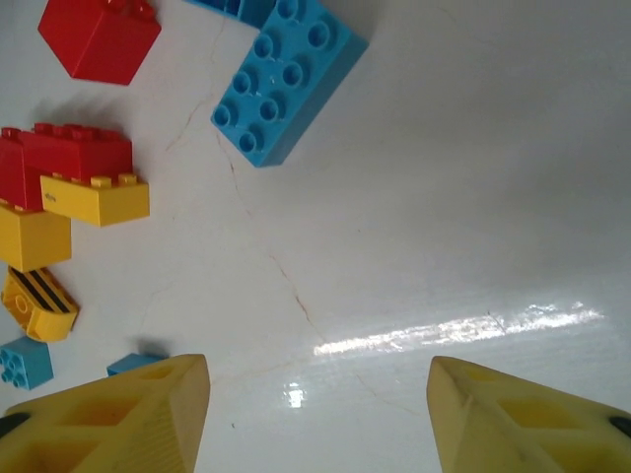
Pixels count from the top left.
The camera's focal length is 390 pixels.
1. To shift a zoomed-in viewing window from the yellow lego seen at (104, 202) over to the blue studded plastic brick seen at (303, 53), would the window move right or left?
right
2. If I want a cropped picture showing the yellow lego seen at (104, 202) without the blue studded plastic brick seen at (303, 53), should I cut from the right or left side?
right
